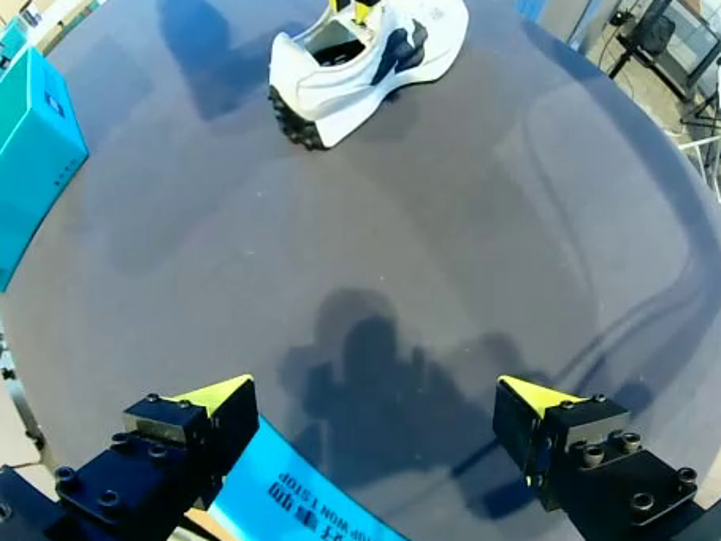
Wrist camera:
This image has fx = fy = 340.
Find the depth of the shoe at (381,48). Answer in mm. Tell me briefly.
The scene depth at the shoe at (381,48) is 260 mm.
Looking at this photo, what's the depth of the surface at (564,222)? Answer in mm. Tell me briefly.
The depth of the surface at (564,222) is 303 mm.
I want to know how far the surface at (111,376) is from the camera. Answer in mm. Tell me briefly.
The depth of the surface at (111,376) is 290 mm.
